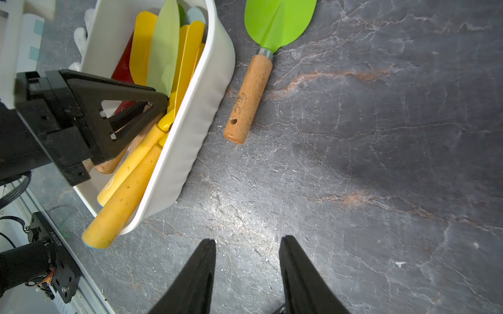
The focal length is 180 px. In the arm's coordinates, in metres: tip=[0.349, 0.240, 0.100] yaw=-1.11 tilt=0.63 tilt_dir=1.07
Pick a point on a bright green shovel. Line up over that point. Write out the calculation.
Bright green shovel: at (276, 20)
Going straight down, the gripper lands at: (283, 209)
Error right in the picture ≈ -0.003 m
Error up in the picture ≈ 0.178 m
Picture right, in the arm's axes = (cos(yaw), sin(yaw)) = (cos(-1.11), sin(-1.11)) = (0.445, -0.896)
Picture up, in the arm's axes = (-sin(yaw), cos(yaw)) = (0.896, 0.445)
Move = error right · picture right + error up · picture up = -0.003 · (0.445, -0.896) + 0.178 · (0.896, 0.445) = (0.158, 0.082) m
Target = tip + move = (0.349, 0.240) + (0.158, 0.082) = (0.507, 0.322) m
Distance to move = √(0.158² + 0.082²) = 0.178 m
Lined up before moving (within 0.02 m)? 0.178 ≥ 0.02, so no
